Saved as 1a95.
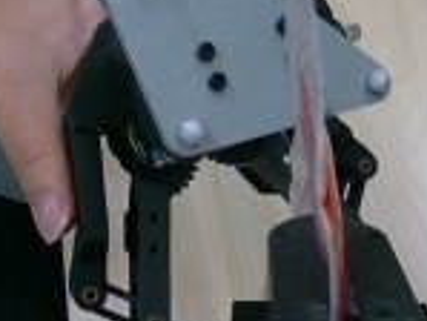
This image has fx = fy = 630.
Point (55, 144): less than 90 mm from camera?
No.

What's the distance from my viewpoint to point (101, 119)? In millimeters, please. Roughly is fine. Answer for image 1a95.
194

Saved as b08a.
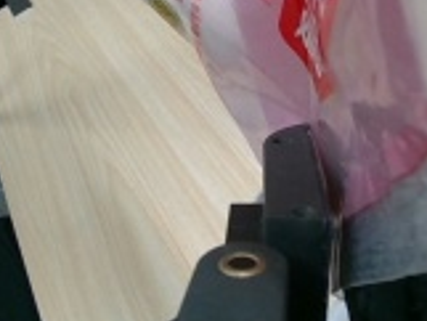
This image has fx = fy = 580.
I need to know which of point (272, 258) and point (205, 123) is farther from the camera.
point (205, 123)

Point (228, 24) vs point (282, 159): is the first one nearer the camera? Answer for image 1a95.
Yes.

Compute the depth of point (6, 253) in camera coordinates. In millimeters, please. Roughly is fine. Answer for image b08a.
464

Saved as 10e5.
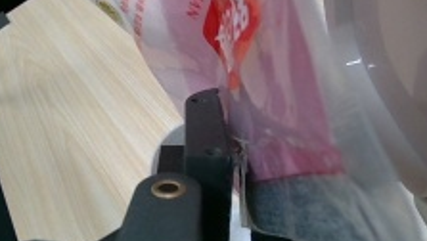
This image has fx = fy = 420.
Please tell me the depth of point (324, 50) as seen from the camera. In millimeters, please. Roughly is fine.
64

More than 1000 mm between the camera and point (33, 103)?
No.

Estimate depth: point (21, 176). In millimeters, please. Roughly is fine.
342

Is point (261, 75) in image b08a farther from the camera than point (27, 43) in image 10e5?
No.

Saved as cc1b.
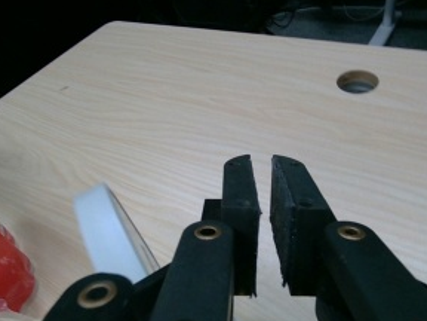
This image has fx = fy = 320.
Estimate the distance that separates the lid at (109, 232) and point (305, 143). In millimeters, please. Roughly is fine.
278

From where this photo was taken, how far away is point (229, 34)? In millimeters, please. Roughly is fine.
542

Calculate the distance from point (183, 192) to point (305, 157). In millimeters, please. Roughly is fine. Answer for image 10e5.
21

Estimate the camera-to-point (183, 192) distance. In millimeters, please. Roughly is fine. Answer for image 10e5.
72

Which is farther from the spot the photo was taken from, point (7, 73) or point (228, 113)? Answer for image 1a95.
point (7, 73)

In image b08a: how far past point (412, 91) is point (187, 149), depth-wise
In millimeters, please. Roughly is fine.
281

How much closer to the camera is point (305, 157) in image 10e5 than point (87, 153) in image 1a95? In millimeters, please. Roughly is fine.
124

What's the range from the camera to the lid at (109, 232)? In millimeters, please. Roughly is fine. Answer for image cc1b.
101

